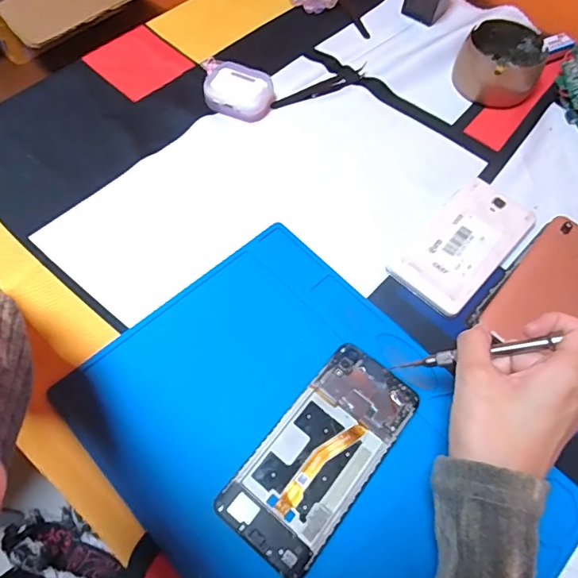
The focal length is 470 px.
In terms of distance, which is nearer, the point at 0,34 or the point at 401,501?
the point at 401,501

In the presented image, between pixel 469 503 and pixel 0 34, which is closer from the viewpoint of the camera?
pixel 469 503

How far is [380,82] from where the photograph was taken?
51.7 centimetres

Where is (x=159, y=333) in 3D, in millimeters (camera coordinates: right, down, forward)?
(-100, 34, 364)

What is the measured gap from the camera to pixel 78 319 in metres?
0.363

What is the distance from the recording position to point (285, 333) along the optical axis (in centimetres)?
37.5

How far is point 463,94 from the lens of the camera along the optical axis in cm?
51.4

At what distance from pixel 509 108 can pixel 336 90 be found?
0.620ft

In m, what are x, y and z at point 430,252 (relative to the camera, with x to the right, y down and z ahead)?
(0.122, -0.031, 0.403)

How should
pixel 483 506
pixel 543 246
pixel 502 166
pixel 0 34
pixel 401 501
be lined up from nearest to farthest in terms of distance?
pixel 483 506, pixel 401 501, pixel 543 246, pixel 502 166, pixel 0 34

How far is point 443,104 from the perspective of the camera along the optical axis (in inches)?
20.01

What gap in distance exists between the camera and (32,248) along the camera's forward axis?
0.398 m

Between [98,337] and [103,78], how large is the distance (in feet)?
0.982

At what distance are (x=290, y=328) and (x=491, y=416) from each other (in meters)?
0.170

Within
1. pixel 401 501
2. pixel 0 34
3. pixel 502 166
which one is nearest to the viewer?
pixel 401 501

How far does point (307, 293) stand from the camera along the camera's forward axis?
0.389 m

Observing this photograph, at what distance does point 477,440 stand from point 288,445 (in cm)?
13.1

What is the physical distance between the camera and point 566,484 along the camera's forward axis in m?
0.326

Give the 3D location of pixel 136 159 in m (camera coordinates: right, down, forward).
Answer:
(-0.143, -0.121, 0.441)

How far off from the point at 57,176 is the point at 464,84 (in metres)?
0.429

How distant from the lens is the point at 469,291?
1.273 ft

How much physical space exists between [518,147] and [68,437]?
1.599 ft
